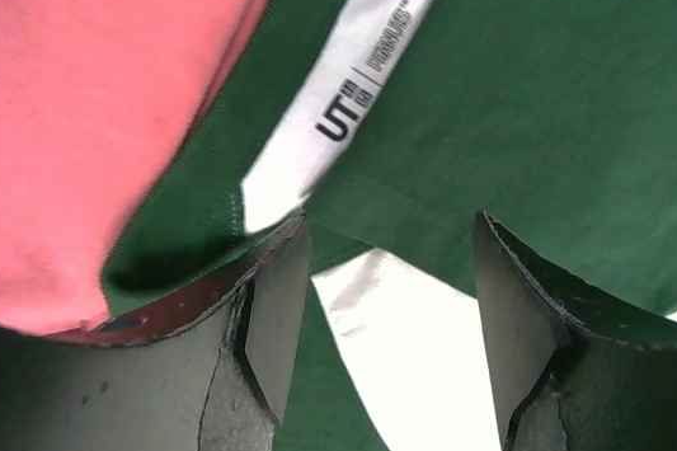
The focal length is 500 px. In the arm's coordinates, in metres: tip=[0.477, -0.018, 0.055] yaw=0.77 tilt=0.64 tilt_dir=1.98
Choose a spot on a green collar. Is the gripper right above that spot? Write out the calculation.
Green collar: pixel (410, 230)
Spot straight below the gripper: (368, 197)
Offset right in the picture: about 0.016 m
Offset up in the picture: about -0.015 m
Picture right, in the arm's axes = (cos(yaw), sin(yaw)) = (cos(0.77), sin(0.77)) = (0.718, 0.696)
Picture up, in the arm's axes = (-sin(yaw), cos(yaw)) = (-0.696, 0.718)
Move = offset right * picture right + offset up * picture up = 0.016 * (0.718, 0.696) + (-0.015) * (-0.696, 0.718) = (0.022, 0.000) m
New position = tip + move = (0.477, -0.018) + (0.022, 0.000) = (0.499, -0.018) m
Distance to move = sqrt(0.022^2 + 0.000^2) = 0.022 m
Lined up (within 0.02 m)? 0.022 >= 0.02, so no
